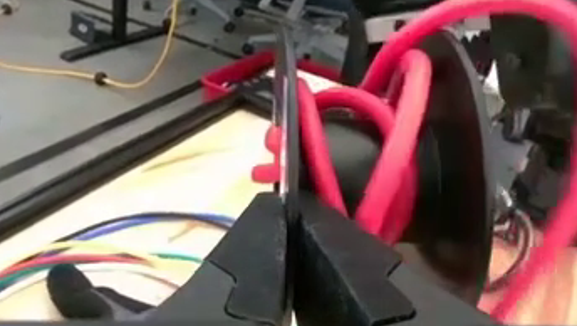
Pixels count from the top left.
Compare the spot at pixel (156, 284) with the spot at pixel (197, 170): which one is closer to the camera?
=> The spot at pixel (156, 284)
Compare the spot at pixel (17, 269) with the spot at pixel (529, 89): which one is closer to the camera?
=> The spot at pixel (529, 89)
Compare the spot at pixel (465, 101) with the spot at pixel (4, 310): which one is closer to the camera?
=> The spot at pixel (465, 101)
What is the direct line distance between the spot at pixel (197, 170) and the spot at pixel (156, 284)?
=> 6.9 inches
